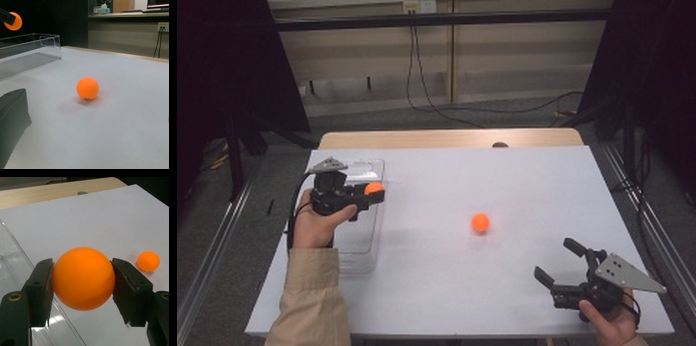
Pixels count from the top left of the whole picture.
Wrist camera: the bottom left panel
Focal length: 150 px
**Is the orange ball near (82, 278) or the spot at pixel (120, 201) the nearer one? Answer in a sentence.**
The orange ball near (82, 278) is the nearer one.

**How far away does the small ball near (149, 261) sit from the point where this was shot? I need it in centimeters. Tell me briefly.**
Depth: 29.9 cm.

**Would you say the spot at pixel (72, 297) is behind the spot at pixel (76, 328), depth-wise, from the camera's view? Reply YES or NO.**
NO

